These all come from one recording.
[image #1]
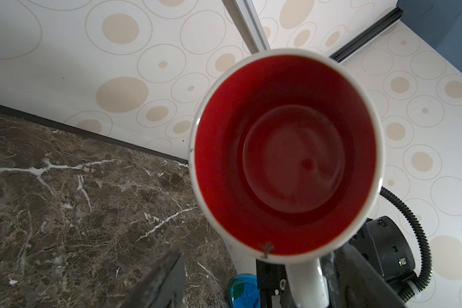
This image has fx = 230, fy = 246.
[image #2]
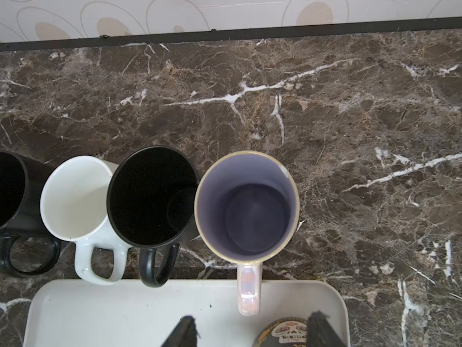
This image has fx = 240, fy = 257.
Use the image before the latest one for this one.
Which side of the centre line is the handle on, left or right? Right.
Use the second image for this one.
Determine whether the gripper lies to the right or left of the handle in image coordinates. Right.
